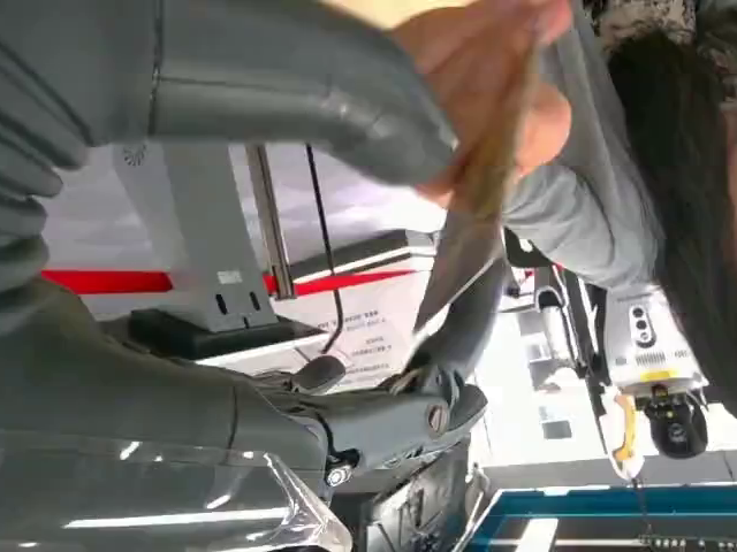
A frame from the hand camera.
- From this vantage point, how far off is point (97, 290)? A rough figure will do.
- 103 cm
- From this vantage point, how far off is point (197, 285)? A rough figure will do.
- 109 cm
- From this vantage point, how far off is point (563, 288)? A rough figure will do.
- 180 cm
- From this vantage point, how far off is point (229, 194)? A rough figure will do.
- 121 cm
